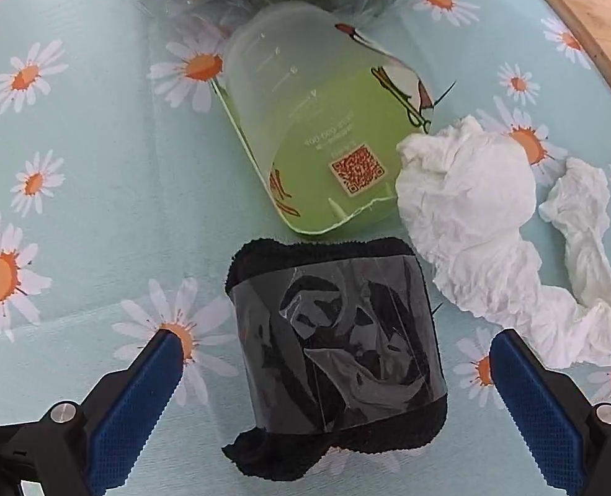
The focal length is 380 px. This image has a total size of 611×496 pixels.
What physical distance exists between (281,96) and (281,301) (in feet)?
0.204

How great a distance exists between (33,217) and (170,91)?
0.331ft

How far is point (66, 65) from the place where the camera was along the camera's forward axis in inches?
7.51

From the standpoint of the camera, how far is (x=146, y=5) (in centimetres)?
20.9

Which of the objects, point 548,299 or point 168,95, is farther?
point 168,95

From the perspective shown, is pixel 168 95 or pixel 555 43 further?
pixel 555 43

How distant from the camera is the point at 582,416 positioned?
0.204 ft

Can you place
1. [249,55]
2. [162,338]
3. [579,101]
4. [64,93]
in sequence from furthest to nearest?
1. [579,101]
2. [64,93]
3. [249,55]
4. [162,338]

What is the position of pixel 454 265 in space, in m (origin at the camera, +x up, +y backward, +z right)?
(-0.007, -0.144, 0.059)

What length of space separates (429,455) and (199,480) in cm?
9.9

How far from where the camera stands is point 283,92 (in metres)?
0.112

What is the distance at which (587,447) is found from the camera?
55mm

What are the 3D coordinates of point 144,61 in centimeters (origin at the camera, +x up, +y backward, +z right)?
(10.9, -19.4, -9.8)

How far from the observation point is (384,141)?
0.164 meters

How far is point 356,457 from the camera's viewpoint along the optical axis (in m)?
0.143

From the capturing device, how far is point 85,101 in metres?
0.183

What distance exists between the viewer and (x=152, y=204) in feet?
0.553

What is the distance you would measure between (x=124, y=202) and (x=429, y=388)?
0.152 m

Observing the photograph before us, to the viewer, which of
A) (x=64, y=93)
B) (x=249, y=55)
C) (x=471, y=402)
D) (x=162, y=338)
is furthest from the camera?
(x=64, y=93)

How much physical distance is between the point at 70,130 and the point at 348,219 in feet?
0.532

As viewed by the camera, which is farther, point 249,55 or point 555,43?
point 555,43

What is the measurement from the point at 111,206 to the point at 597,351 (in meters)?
0.241

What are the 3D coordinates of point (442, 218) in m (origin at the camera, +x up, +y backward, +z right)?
(0.011, -0.139, 0.052)
